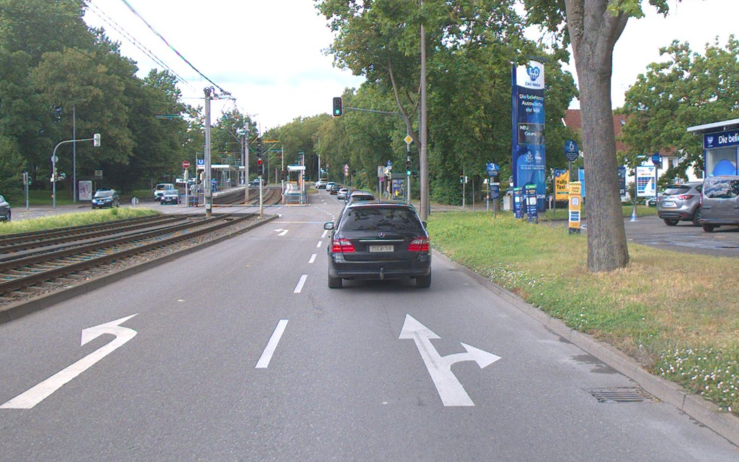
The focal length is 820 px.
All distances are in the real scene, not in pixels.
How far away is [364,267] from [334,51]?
100.0ft

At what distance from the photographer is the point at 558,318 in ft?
32.3

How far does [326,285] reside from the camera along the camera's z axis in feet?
47.7

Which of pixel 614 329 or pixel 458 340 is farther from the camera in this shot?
pixel 458 340

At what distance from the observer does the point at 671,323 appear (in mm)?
8387

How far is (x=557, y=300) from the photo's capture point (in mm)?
10453

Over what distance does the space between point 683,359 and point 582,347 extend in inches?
71.2

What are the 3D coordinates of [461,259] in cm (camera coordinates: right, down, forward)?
(206, 61, 1821)

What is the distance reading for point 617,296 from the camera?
10.3 metres

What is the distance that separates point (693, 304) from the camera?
9.09 metres

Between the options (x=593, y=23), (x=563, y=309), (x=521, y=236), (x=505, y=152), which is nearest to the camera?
(x=563, y=309)

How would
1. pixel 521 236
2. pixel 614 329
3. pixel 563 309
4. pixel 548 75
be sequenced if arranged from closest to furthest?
pixel 614 329
pixel 563 309
pixel 521 236
pixel 548 75

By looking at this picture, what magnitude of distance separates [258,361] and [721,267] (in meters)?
6.97

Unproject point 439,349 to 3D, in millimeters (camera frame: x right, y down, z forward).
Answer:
(739, 1184, 8608)

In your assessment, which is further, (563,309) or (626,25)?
(626,25)

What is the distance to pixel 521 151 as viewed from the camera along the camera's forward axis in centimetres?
3984

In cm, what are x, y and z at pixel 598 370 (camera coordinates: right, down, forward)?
(211, 123, 750)

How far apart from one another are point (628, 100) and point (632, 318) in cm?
4425

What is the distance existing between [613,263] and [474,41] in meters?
31.5

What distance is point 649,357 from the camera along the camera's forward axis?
7194 millimetres

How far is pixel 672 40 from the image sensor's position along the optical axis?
48.3m

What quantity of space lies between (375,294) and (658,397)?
721 cm
